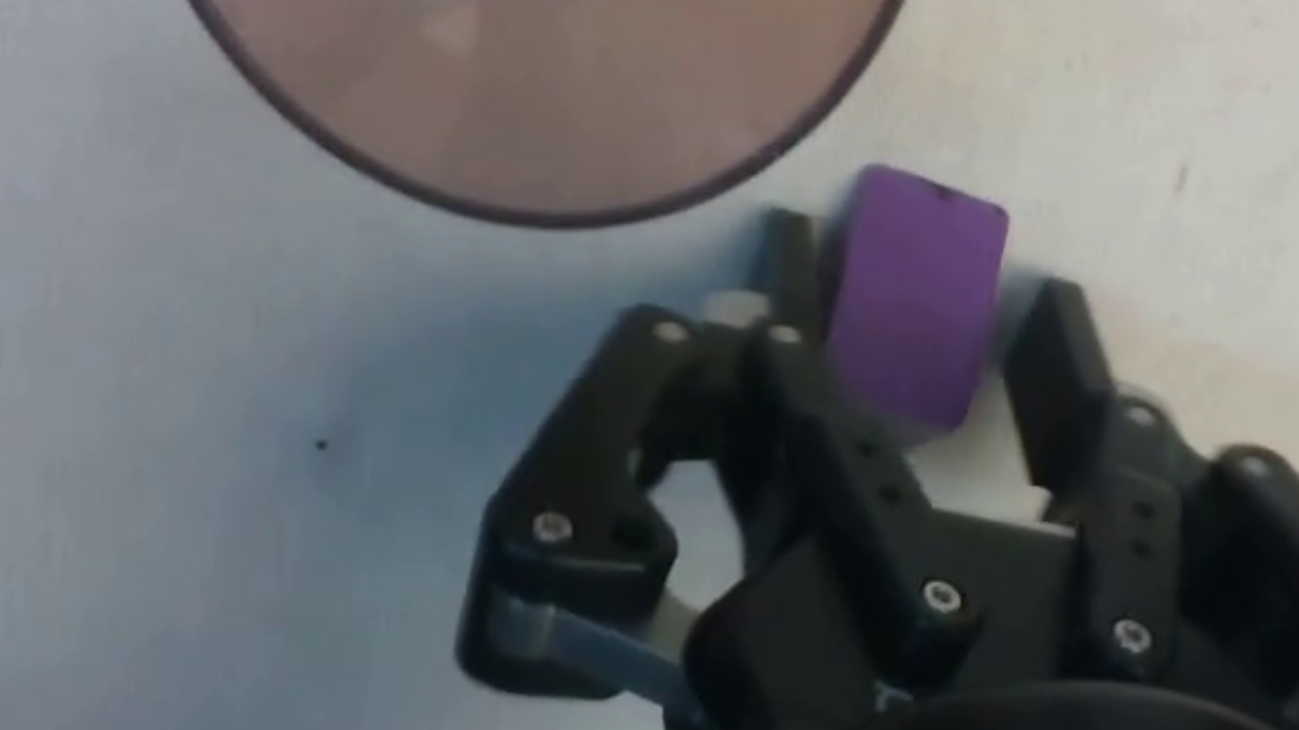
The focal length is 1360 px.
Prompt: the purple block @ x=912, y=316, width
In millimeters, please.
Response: 28 mm or so.

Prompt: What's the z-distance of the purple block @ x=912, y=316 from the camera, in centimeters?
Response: 23.3 cm.

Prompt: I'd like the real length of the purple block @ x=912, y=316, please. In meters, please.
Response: About 0.042 m, I think.

